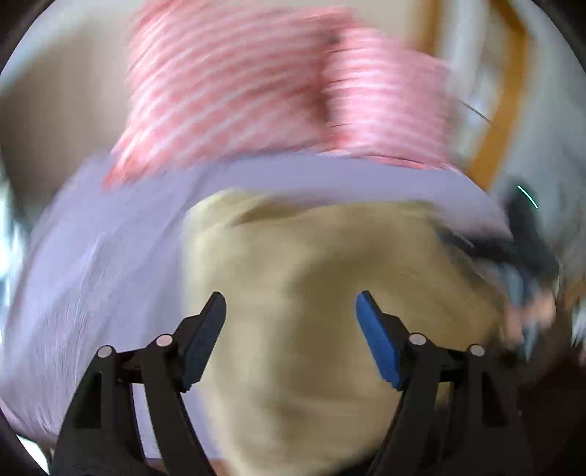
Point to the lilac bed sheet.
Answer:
[91, 256]

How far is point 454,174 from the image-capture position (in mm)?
598

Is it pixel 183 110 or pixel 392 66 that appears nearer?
pixel 183 110

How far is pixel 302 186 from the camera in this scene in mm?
331

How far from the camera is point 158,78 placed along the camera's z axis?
294mm

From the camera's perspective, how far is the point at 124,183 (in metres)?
0.285

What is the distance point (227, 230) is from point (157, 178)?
20.0cm

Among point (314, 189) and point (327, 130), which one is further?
point (327, 130)

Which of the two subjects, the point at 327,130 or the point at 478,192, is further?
the point at 478,192

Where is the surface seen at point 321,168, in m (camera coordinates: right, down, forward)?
(0.054, -0.129, 0.392)

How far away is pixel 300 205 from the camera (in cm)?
29.6

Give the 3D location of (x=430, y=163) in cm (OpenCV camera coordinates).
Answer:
(41.1, -22.5, 55.1)

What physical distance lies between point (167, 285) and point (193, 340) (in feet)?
0.423

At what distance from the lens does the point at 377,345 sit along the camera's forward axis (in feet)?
0.272

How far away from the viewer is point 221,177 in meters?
0.320

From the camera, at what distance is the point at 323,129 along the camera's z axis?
45.4 cm

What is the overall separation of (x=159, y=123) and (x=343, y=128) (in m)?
0.432

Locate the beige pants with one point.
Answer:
(329, 293)

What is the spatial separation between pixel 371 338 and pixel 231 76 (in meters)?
0.459
